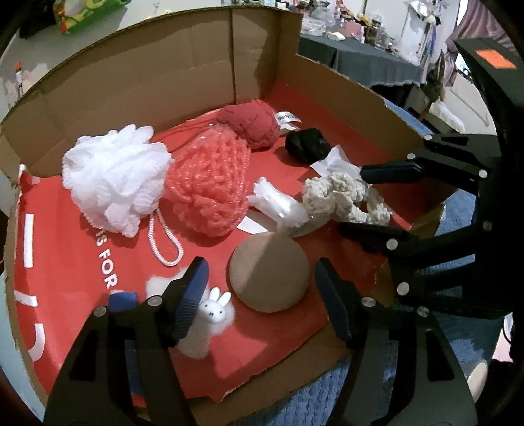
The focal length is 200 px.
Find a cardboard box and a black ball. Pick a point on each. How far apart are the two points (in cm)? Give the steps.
Cardboard box: at (183, 79), depth: about 17.7 cm
Black ball: at (306, 149), depth: about 17.4 cm
Gap across the image: about 15.4 cm
Depth gap = 17.7 - 17.4 = 0.3 cm
Total distance = sqrt(gap across the image^2 + depth gap^2) = sqrt(15.4^2 + 0.3^2) = 15.4 cm
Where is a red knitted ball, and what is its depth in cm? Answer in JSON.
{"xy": [252, 125], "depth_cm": 18.4}
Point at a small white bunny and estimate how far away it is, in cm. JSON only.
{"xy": [213, 315], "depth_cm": 9.8}
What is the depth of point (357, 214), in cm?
14.1
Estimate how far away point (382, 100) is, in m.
0.142
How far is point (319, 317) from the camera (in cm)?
11.4
